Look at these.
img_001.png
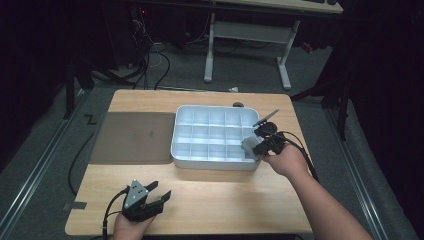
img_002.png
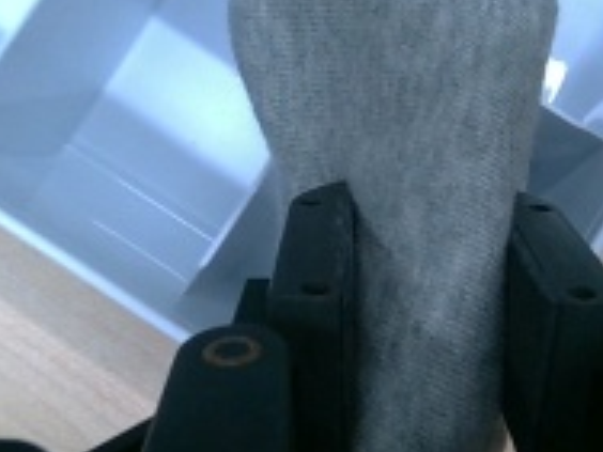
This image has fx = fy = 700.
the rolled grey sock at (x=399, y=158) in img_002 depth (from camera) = 0.085 metres
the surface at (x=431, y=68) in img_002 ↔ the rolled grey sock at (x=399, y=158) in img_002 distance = 0.012 metres
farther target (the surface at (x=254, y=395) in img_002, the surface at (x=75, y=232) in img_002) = the surface at (x=75, y=232) in img_002
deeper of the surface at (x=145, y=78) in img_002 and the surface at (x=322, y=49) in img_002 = the surface at (x=145, y=78) in img_002
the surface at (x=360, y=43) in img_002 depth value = 0.084 metres
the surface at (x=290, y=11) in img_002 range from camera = 0.089 metres
